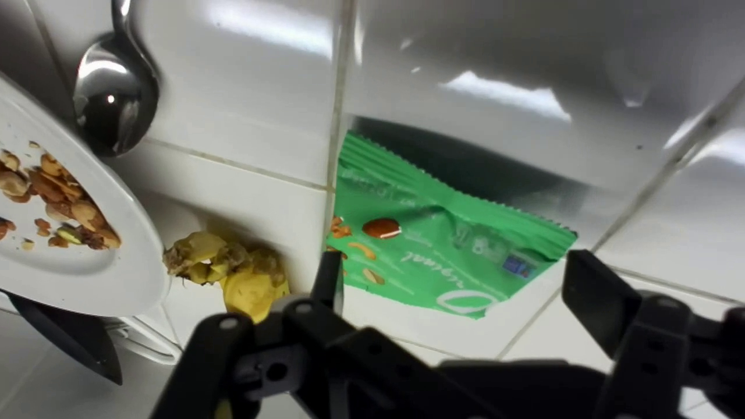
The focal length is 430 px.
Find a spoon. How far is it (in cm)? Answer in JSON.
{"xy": [116, 93], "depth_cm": 15.4}
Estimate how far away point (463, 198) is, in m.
0.141
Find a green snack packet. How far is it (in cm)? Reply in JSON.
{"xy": [430, 233], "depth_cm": 15.2}
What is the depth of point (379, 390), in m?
0.081
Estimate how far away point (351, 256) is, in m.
0.174
